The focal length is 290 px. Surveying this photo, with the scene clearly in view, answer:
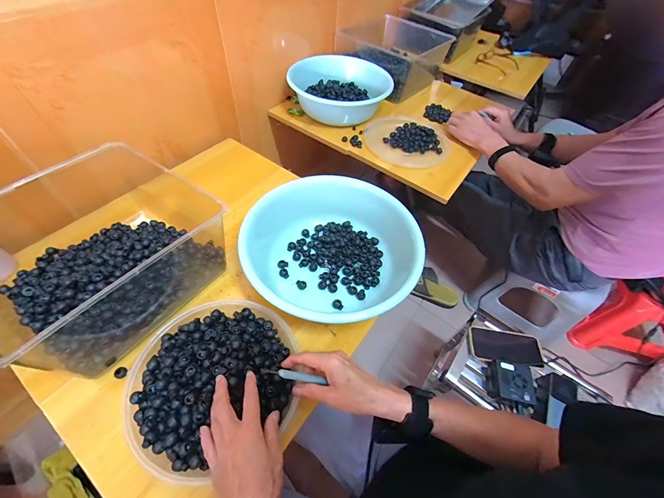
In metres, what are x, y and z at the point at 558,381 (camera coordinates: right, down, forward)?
(0.467, 0.272, 0.600)

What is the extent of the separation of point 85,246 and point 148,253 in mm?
125

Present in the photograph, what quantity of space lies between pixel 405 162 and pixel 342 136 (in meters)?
0.19

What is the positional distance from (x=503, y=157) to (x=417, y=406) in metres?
0.65

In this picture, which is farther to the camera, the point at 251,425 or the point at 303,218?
the point at 303,218

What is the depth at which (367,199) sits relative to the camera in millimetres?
585

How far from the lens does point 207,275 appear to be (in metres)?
0.50

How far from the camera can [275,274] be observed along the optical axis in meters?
0.54

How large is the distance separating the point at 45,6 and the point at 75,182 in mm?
281

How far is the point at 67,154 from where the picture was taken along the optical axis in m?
0.54

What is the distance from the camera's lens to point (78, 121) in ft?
1.76

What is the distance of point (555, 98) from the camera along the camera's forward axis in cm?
156.0

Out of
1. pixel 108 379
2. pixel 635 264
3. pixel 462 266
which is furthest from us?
pixel 462 266

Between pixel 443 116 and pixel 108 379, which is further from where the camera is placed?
pixel 443 116

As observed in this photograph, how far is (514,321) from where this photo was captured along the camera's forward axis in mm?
997

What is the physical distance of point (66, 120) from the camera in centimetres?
52.0

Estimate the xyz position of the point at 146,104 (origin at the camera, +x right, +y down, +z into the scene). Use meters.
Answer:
(-0.397, -0.309, 0.623)

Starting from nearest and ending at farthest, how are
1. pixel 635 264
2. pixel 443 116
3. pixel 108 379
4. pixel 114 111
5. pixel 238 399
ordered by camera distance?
pixel 238 399
pixel 108 379
pixel 114 111
pixel 635 264
pixel 443 116

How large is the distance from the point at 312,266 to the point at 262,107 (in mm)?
599

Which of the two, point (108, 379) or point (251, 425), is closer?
point (251, 425)

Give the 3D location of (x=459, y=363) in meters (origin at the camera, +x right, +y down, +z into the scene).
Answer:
(0.294, 0.263, 0.669)

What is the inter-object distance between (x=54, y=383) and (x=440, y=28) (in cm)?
142.2

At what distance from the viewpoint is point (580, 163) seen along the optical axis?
607 millimetres
